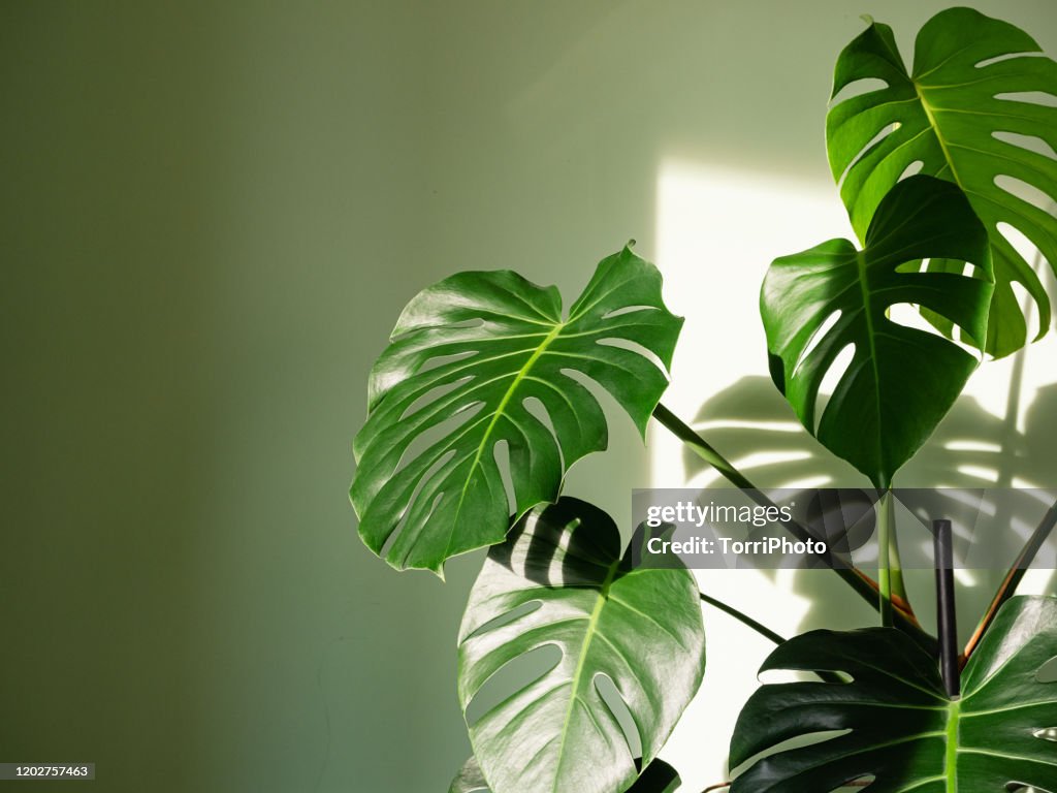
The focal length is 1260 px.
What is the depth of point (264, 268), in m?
1.353
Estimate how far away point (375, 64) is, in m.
1.402
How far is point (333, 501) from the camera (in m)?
1.347
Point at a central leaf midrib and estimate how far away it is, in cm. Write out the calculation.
Pixel: (872, 356)
Edge pixels: (862, 251), (887, 485)
Apparent size = √((887 − 862)² + (485 − 251)²) = 235 px
Physical size ≈ 17.9 cm
Depth = focal length × physical size / apparent size = 1260 × 17.9 / 235 = 96.0 cm
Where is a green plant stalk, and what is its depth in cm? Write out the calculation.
Pixel: (791, 527)
Edge pixels: (655, 408), (934, 647)
Apparent size = √((934 − 655)² + (647 − 408)²) = 367 px
Physical size ≈ 31.9 cm
Depth = focal length × physical size / apparent size = 1260 × 31.9 / 367 = 109.5 cm
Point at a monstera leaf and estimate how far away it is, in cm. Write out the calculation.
Pixel: (500, 398)
Edge pixels: (360, 521), (655, 271)
Apparent size = √((655 − 360)² + (521 − 271)²) = 387 px
Physical size ≈ 30.0 cm
Depth = focal length × physical size / apparent size = 1260 × 30.0 / 387 = 97.7 cm
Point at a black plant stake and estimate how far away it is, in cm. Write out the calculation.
Pixel: (948, 607)
Edge pixels: (940, 520), (952, 696)
Apparent size = √((952 − 940)² + (696 − 520)²) = 176 px
Physical size ≈ 14.4 cm
Depth = focal length × physical size / apparent size = 1260 × 14.4 / 176 = 103.1 cm
